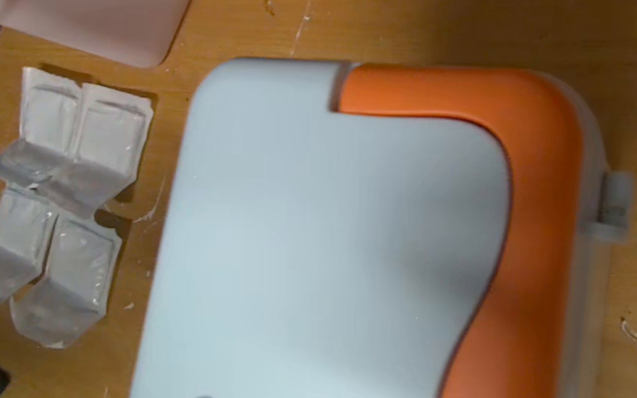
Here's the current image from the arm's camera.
Operator: Does the camera see the spot at column 61, row 169 from a shorter distance than the spot at column 207, row 325?
Robot: no
Operator: Looking at this photo, would you say the spot at column 27, row 229 is nearer to the camera than the spot at column 479, row 208?
Robot: no
Operator: What's the straight distance from the spot at column 562, row 106 over to the spot at column 27, row 229? Use a full sentence.
Robot: The segment joining the spot at column 562, row 106 and the spot at column 27, row 229 has a length of 54.9 centimeters.
Operator: Need depth of the spot at column 595, row 216 from the camera. Use a full sentence.
Robot: Measured from the camera, the spot at column 595, row 216 is 13.3 centimeters away.
Operator: Looking at this photo, would you say the spot at column 423, row 25 is nearer to the camera than the spot at column 562, row 106?
Robot: no
